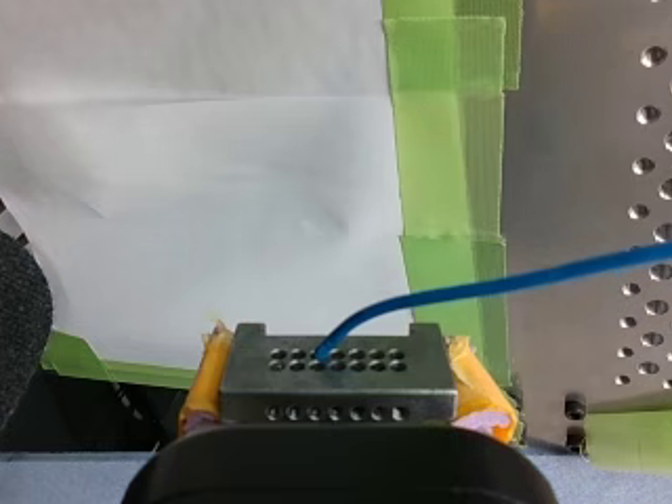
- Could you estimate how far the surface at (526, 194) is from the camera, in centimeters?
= 24.4
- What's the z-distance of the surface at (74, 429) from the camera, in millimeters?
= 766
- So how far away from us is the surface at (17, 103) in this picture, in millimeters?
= 320
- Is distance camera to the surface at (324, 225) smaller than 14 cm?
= No.
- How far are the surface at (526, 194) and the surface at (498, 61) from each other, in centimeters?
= 5.5
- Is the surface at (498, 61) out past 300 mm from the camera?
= No.
